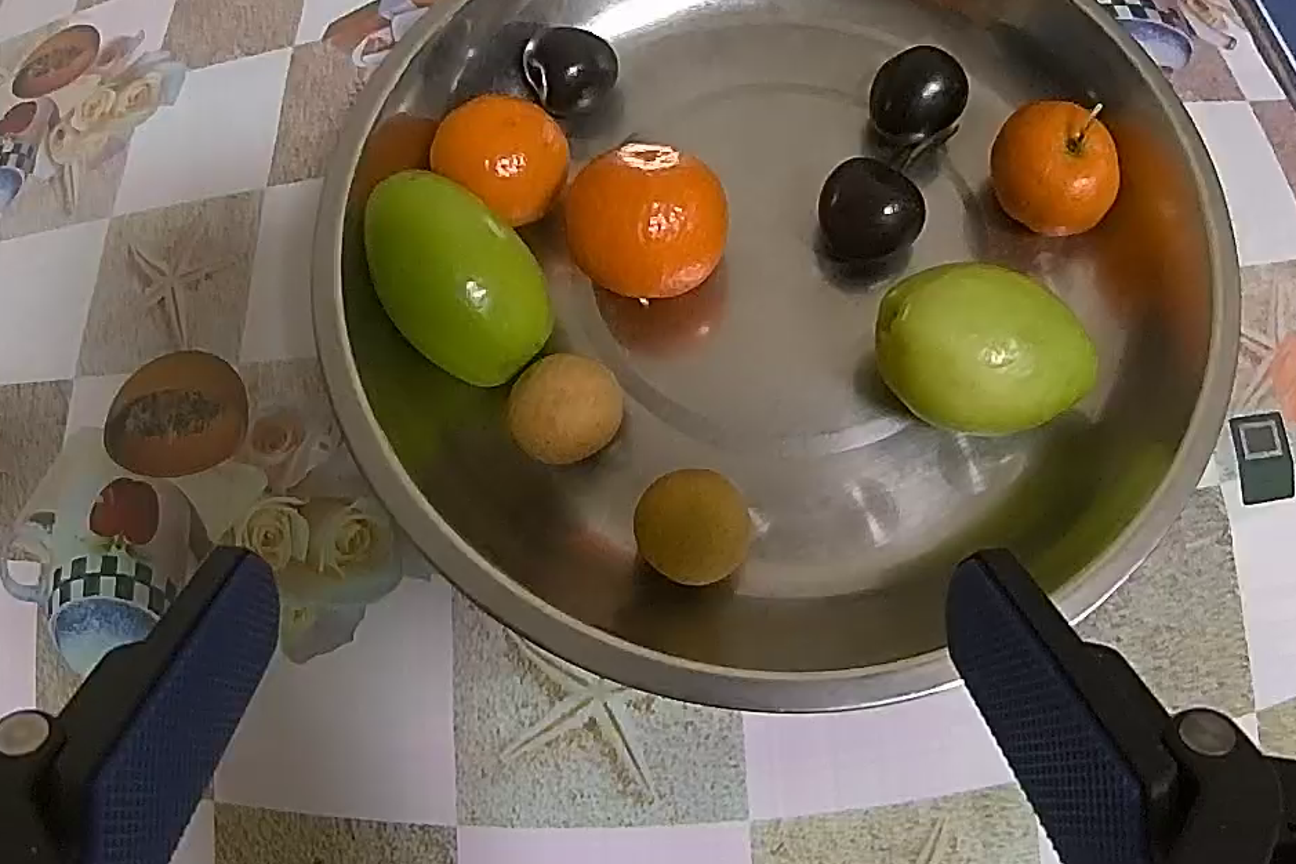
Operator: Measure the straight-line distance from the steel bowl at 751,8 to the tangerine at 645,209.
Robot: 10.3cm
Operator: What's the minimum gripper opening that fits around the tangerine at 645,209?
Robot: 3.8cm
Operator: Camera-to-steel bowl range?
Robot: 25.6cm
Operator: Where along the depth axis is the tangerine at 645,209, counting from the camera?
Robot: 19.5cm
